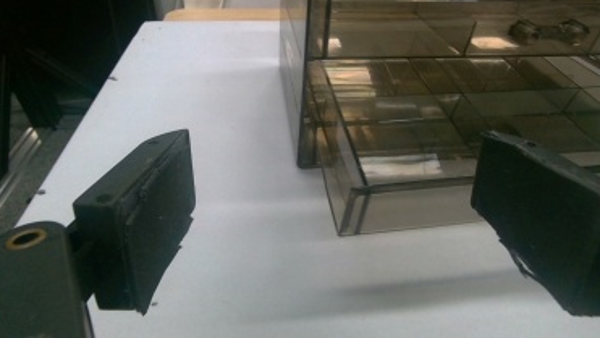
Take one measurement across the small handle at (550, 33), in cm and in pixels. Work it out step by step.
Physical span ≈ 4.0 cm
Edges: (508, 33), (589, 33)
Span in the image = 589 - 508 = 81 px
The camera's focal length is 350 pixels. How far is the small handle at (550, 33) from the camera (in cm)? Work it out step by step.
Distance = focal length * physical span / span in the image = 350 * 4.0 / 81 = 17.3 cm
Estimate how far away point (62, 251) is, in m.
0.056
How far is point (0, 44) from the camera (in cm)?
106.7
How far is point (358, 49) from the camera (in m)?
0.167
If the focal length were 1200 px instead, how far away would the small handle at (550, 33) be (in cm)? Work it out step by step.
Distance = focal length * physical span / span in the image = 1200 * 4.0 / 81 = 59.3 cm
